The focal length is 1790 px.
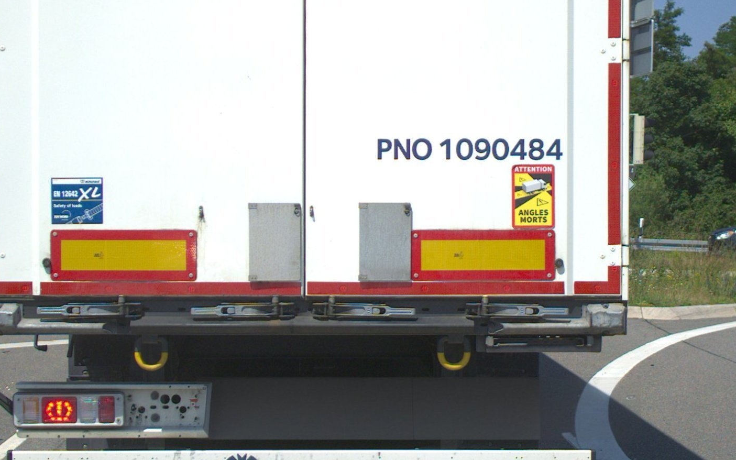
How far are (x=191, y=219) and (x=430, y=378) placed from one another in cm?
252

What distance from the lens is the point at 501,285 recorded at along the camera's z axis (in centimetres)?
704

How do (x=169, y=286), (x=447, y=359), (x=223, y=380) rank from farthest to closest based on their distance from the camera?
(x=223, y=380)
(x=447, y=359)
(x=169, y=286)

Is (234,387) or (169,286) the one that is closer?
(169,286)

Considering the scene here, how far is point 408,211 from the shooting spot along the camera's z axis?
7.34 meters

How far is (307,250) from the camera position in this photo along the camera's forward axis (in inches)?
283

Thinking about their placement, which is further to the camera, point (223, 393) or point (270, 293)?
point (223, 393)

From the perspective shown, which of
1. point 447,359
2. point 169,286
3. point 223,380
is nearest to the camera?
point 169,286

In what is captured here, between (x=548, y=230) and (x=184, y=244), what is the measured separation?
4.83ft

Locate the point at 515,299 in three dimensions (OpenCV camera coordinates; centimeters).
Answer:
(57, 27, 701)

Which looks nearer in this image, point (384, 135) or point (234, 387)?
point (384, 135)

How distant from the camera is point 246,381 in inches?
397

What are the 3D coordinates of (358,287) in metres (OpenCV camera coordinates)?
(-0.04, 0.23, 7.35)

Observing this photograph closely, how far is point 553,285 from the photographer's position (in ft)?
23.1

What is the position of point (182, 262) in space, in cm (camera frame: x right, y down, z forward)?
(-72, 13, 694)

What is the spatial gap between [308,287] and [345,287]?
19cm

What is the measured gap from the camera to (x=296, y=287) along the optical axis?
723cm

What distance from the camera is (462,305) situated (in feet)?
22.9

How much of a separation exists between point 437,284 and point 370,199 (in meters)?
0.53

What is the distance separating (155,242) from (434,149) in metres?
1.21

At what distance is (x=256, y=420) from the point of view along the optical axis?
7.25 metres

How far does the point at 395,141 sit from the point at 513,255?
2.18ft

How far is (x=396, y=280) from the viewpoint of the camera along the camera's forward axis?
23.9ft
